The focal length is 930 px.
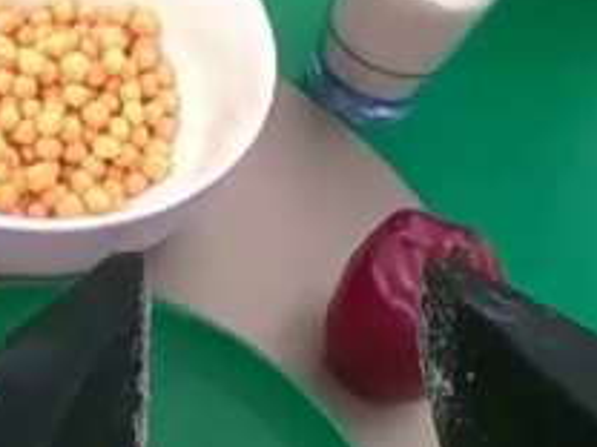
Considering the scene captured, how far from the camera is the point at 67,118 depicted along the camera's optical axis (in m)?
0.386

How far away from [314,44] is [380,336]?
21.6 cm

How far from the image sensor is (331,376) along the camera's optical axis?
15.96 inches

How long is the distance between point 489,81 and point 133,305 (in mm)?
472

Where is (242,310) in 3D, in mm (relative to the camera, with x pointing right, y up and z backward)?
(-26, -37, -411)

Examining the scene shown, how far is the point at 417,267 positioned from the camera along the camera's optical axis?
0.353 metres

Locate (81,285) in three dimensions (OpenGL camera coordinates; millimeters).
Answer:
(-22, -6, -95)

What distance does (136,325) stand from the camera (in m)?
0.097

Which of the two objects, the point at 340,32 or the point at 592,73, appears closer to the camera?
the point at 340,32

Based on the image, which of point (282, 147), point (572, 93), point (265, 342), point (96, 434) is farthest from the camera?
point (572, 93)

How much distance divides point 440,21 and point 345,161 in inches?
3.52

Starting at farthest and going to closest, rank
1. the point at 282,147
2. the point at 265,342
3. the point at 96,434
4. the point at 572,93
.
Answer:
the point at 572,93 > the point at 282,147 > the point at 265,342 > the point at 96,434

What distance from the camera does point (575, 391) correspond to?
0.076 metres

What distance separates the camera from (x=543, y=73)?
22.01 inches

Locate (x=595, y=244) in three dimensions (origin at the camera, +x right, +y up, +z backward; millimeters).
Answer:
(150, -10, -497)

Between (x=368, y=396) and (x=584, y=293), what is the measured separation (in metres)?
0.147

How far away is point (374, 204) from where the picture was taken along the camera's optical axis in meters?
0.465

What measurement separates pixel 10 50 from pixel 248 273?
0.476 feet

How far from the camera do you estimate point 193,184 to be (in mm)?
323

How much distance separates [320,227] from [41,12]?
165 millimetres

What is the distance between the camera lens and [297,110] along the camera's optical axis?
1.592ft
